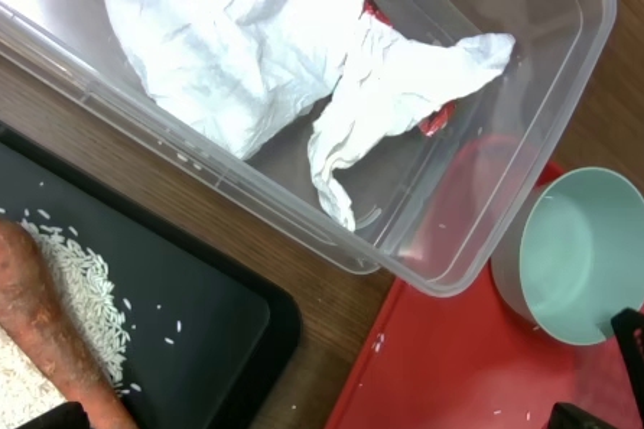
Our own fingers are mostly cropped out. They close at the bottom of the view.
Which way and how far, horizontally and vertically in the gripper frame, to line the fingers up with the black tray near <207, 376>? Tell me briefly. Move the gripper 2.8 inches left and 4.6 inches down.
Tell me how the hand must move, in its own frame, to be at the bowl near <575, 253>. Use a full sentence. Move the gripper 7.8 inches right, 3.2 inches down and 10.2 inches forward.
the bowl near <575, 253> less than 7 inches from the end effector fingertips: no
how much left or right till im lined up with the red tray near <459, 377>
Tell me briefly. 4.0 inches right or so.
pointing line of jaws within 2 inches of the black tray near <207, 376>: no
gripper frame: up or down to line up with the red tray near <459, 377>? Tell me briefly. Move the gripper down.
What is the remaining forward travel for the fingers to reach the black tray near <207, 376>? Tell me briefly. 6.2 inches more.
